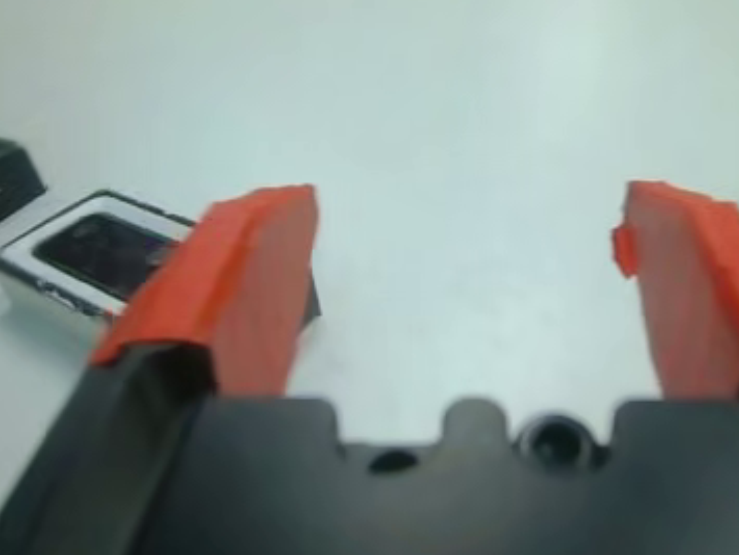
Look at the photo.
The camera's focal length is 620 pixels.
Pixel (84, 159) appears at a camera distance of 337 mm.
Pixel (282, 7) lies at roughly 498 mm from the camera.
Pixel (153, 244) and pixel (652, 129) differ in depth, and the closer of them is pixel (153, 244).
